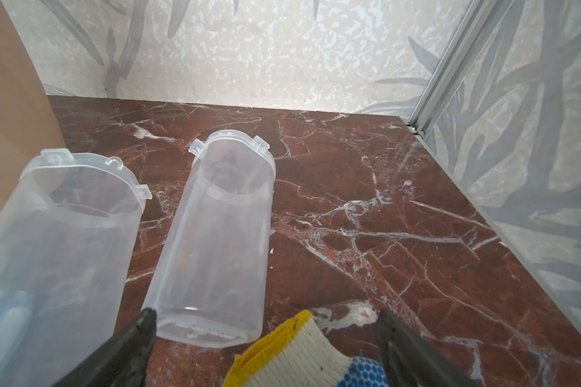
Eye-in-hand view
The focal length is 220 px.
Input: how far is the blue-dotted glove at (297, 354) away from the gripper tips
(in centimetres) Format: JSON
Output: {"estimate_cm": 7.2}
